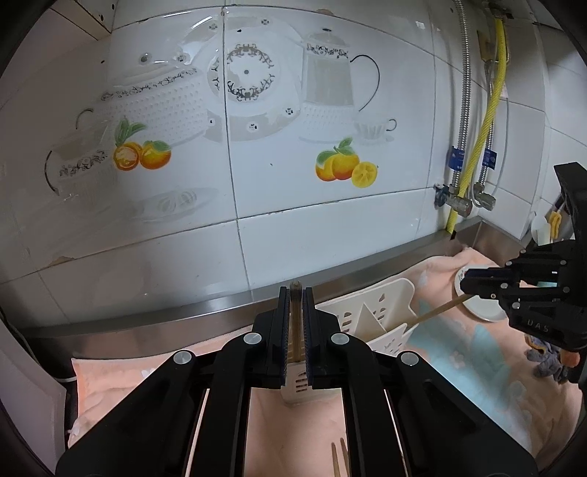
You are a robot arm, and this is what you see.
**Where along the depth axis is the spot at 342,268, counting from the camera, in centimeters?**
34.7

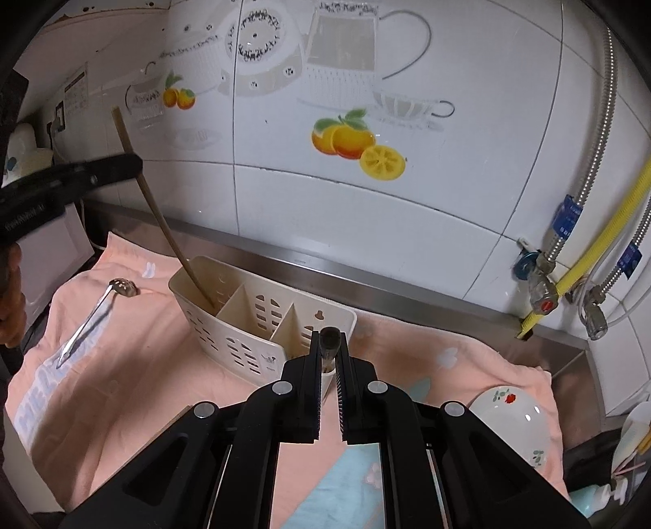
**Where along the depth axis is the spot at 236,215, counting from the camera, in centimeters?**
32.7

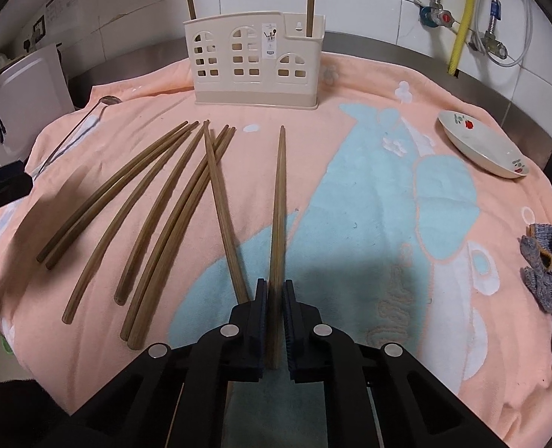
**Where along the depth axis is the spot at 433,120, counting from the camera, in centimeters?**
30.2

